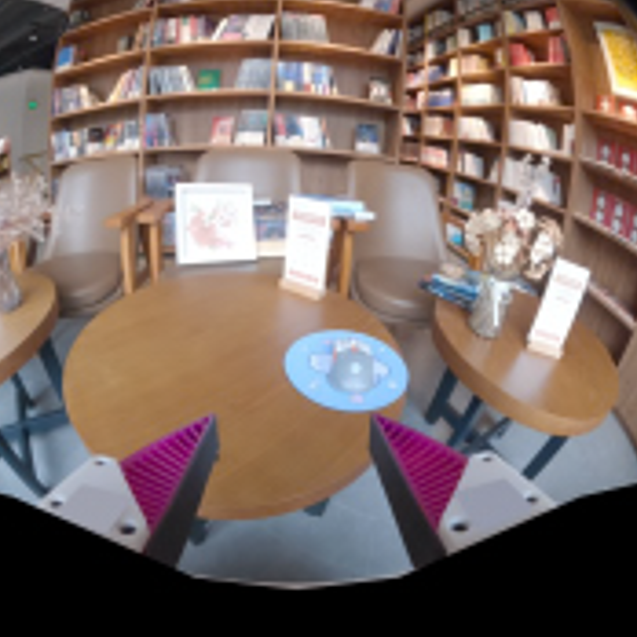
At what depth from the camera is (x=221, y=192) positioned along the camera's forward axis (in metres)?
1.040

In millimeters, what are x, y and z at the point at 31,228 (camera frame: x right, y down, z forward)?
(-599, -178, 440)

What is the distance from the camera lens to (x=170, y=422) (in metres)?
0.373

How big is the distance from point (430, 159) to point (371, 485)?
3.555 meters

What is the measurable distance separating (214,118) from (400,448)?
2.396m

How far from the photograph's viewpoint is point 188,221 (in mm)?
1003

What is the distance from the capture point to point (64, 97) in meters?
1.240

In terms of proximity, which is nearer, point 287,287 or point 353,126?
point 287,287

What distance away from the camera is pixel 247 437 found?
14.87 inches

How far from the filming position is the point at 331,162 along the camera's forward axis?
2162 mm

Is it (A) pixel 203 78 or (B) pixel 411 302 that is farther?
(A) pixel 203 78

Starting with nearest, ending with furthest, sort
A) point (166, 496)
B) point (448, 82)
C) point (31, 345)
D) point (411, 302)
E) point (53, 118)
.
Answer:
point (166, 496)
point (31, 345)
point (411, 302)
point (53, 118)
point (448, 82)

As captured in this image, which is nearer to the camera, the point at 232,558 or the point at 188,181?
the point at 232,558

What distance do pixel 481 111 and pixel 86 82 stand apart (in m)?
3.406

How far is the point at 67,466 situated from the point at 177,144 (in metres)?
2.127

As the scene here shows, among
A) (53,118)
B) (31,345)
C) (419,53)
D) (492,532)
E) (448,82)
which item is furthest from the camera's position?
(419,53)

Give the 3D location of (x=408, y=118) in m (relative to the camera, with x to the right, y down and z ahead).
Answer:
(1.331, -2.795, 3.784)

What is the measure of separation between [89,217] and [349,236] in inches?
42.67

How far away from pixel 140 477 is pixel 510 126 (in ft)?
9.192

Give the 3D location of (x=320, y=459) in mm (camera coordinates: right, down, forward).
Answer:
(4, 171, 364)

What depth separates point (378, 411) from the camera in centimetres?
44.2

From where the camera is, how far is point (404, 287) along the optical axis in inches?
42.16

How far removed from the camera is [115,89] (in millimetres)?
1377
